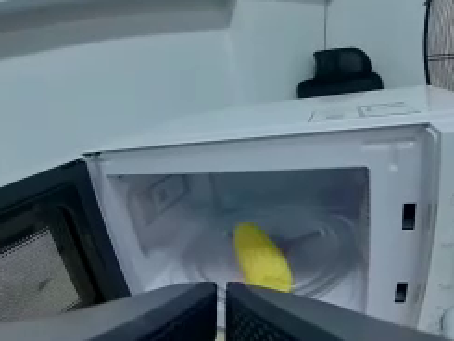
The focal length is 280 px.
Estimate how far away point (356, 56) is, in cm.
135.1
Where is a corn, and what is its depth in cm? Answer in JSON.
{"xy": [262, 256], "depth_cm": 32.0}
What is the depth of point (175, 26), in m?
1.165
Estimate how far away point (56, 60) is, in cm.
94.9
